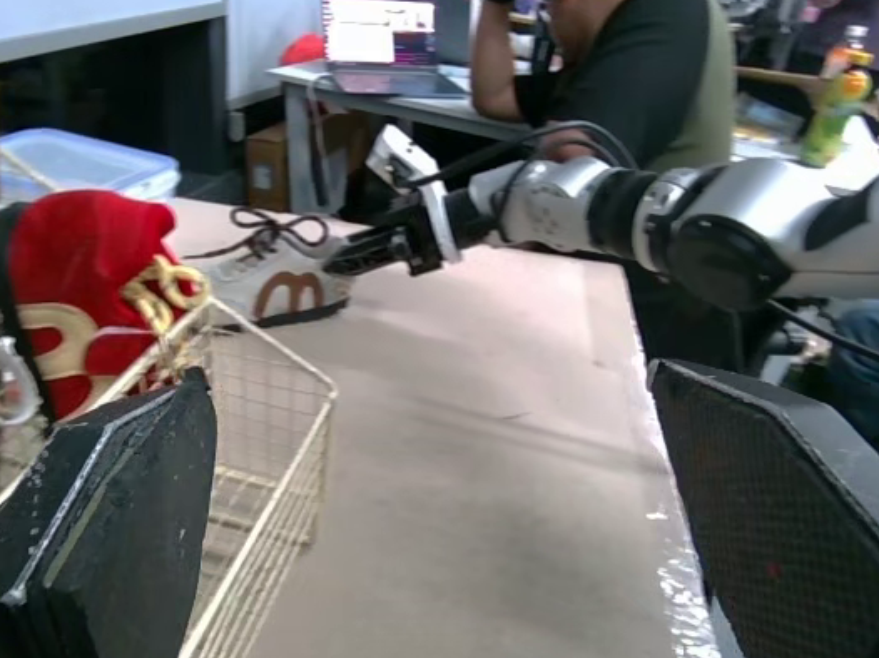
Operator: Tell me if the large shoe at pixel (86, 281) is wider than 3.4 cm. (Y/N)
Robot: Y
